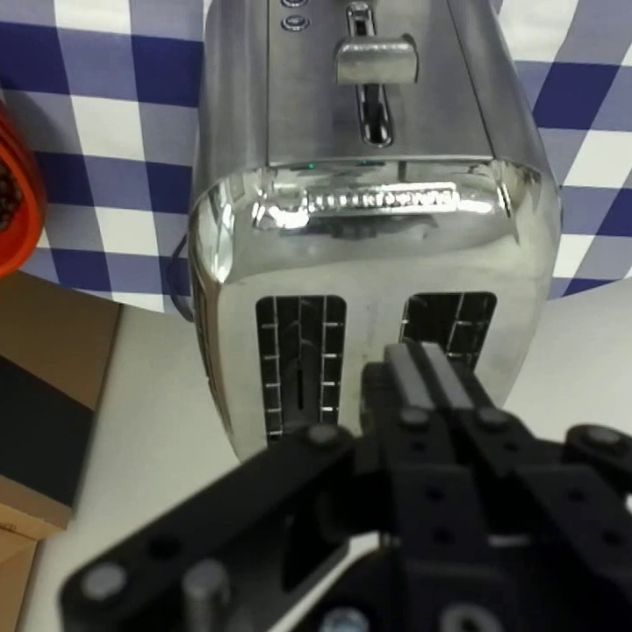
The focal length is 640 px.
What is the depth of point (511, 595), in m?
0.075
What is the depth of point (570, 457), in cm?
12.0
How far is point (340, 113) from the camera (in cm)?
24.3
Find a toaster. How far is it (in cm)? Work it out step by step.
Position in the image: (376, 220)
Opposite edges: (188, 229), (559, 229)
Apparent size = 559 - 188 = 371 px
Actual size ≈ 13.9 cm
Distance from the camera = focal length × actual size / apparent size = 640 × 13.9 / 371 = 24.0 cm
